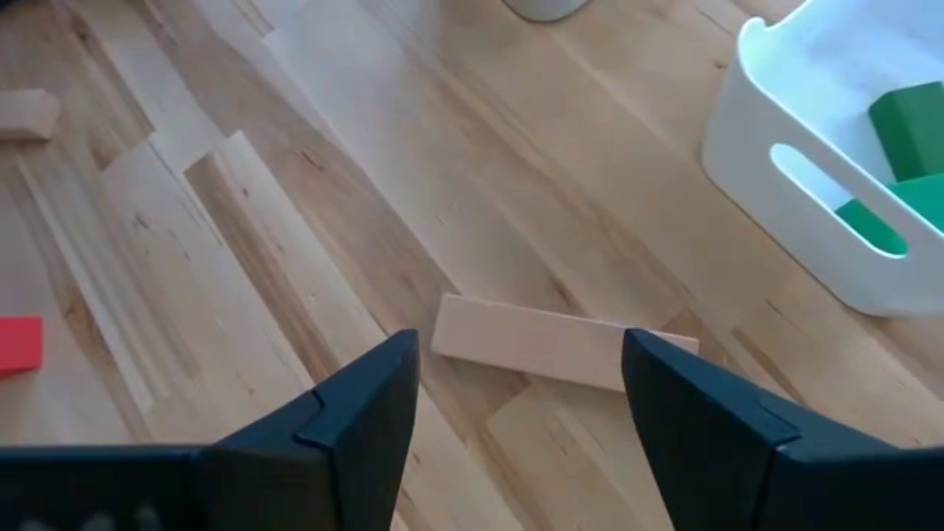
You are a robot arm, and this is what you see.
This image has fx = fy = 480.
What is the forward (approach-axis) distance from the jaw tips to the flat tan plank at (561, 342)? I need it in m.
approx. 0.110 meters

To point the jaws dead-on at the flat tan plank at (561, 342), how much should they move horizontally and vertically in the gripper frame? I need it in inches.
right: 1.1 inches, then down: 2.4 inches

